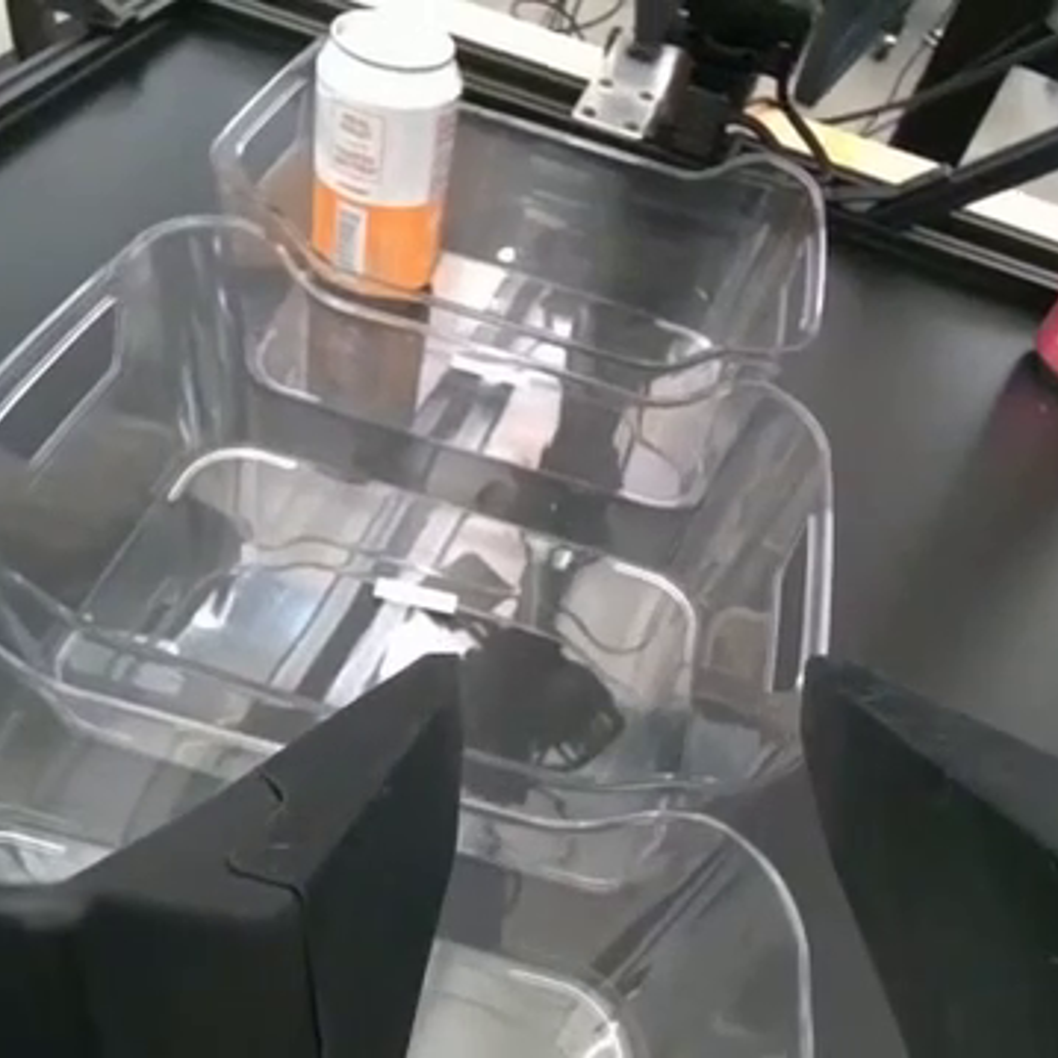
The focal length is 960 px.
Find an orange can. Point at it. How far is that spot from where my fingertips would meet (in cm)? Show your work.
Where the fingertips would meet: at (644, 705), depth ≈ 11.0 cm
Orange can: at (387, 92), depth ≈ 41.7 cm
Forward = object depth - fingertip depth = 41.7 - 11.0 = 30.7 cm
Right of the fingertips ≈ -8.4 cm
Down from the fingertips ≈ -21.5 cm
Distance = sqrt(forward^2 + right^2 + down^2) = sqrt(30.7^2 + (-8.4)^2 + (-21.5)^2) = 38.4 cm
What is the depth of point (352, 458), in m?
0.422
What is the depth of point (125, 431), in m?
0.348
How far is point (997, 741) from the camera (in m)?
0.081
